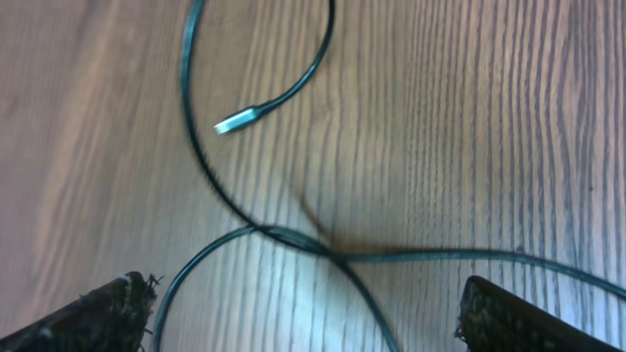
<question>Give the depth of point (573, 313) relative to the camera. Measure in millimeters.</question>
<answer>I'd say 166 millimeters.</answer>
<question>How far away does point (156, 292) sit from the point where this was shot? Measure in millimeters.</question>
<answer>Close to 223 millimeters.</answer>
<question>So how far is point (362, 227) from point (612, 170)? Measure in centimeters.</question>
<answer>Roughly 13.9 centimeters in a straight line.</answer>
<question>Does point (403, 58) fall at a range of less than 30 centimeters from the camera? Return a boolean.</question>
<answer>True</answer>
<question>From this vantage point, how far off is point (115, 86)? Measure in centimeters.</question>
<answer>About 25.8 centimeters from the camera.</answer>
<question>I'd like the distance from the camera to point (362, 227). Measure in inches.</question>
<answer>Approximately 7.8 inches.</answer>
